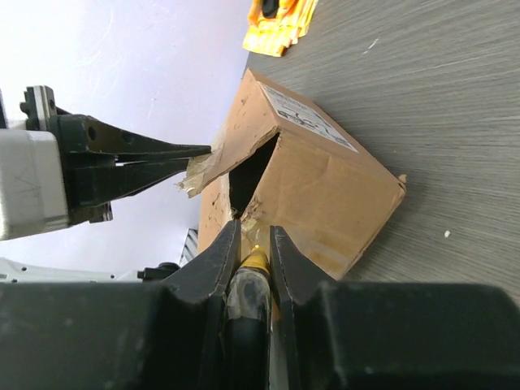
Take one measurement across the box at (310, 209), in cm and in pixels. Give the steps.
Real size ≈ 14.9 cm
Opposite edges: (213, 150), (368, 244)
Apparent size = √((368 - 213)² + (244 - 150)²) = 181 px
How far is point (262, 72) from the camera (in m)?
0.65
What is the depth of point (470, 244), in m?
0.23
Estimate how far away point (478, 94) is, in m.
0.24
